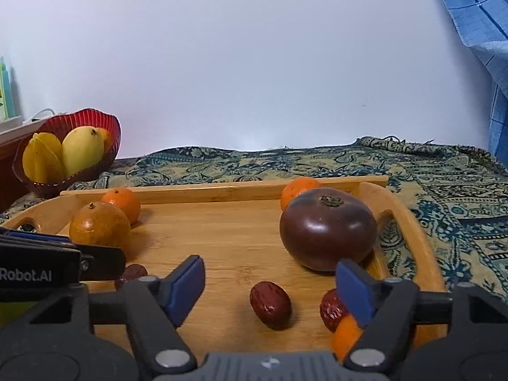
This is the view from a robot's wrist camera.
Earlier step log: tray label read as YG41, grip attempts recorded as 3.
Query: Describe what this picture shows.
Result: A black robot gripper reaches over a wooden tray holding assorted fruit on a patterned cloth, with a red bowl of yellow fruit behind it against a pale wall.
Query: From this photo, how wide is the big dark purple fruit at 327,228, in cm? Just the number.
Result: 6.6
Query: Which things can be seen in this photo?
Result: A wooden tray, a dark purple fruit, orange fruits, small dark red fruits, a red bowl of yellow fruit, a patterned cloth, blue fabric and a black gripper are in view.
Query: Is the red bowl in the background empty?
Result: No, it isn't.
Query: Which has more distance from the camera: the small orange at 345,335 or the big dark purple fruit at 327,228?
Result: big dark purple fruit
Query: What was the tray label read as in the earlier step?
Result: The tray label was read as YG41.
